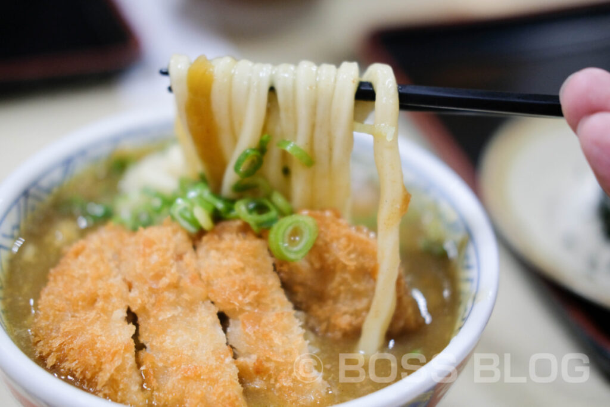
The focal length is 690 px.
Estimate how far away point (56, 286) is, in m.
0.232
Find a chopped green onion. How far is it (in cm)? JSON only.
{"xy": [293, 236], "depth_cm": 23.9}
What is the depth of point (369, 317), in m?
0.238
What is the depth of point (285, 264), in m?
0.241
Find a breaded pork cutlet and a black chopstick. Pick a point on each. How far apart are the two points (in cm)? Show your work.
Breaded pork cutlet: pixel (342, 280), depth ≈ 24.3 cm
Black chopstick: pixel (464, 102), depth ≈ 22.5 cm
Offset across the image ≈ 7.2 cm
Depth offset = 24.3 − 22.5 = 1.8 cm
Total distance = √(offset across the image² + depth offset²) = √(7.2² + 1.8²) = 7.4 cm
